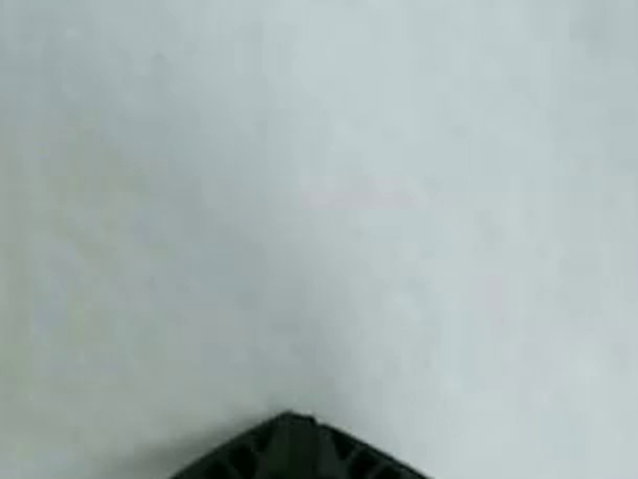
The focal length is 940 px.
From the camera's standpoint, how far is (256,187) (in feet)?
0.40

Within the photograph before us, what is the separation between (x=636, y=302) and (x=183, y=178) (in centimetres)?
6.2

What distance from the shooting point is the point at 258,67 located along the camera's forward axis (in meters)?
0.12

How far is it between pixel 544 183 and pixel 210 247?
44 mm

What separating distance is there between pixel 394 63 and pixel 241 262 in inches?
1.26

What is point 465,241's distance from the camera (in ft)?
0.40

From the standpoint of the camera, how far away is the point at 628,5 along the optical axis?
4.71 inches

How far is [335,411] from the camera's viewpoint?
0.413 feet

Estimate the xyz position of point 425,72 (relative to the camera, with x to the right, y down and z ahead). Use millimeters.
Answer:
(14, -21, 121)

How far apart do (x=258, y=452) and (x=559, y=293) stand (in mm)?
45

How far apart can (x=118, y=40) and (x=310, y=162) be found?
2.8 cm

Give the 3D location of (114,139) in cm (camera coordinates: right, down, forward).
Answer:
(-2.6, -1.3, 12.2)

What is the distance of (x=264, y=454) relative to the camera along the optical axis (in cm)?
11.7

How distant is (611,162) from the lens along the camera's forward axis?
122 mm

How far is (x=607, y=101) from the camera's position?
121 millimetres

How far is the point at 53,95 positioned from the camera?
0.12 metres

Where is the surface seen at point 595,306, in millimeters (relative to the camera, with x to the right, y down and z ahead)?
(37, 9, 124)
